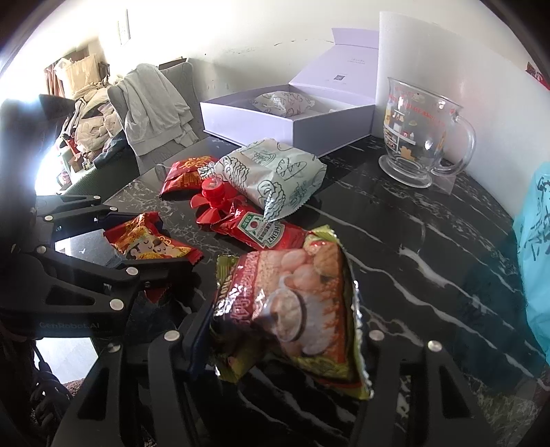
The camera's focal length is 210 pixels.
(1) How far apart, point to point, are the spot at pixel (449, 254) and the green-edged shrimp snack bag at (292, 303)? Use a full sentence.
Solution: The straight-line distance between the spot at pixel (449, 254) and the green-edged shrimp snack bag at (292, 303) is 0.171 meters.
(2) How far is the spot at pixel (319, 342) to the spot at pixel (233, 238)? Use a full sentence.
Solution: The distance separating the spot at pixel (319, 342) and the spot at pixel (233, 238) is roughly 0.120 meters.
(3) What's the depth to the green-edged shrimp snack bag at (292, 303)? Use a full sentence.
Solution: From the viewpoint of this photo, the green-edged shrimp snack bag at (292, 303) is 0.070 meters away.
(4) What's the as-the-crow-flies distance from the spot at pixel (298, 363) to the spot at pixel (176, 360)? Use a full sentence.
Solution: A string stretched from the spot at pixel (298, 363) to the spot at pixel (176, 360) would measure 0.045 meters.
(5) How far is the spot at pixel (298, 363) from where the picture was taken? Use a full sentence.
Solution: The camera sees the spot at pixel (298, 363) at a depth of 0.065 meters.
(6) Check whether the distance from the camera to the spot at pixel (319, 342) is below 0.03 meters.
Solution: no
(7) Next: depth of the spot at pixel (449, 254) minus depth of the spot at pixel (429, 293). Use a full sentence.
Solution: From the camera, the spot at pixel (449, 254) is more distant than the spot at pixel (429, 293) by 0.020 meters.
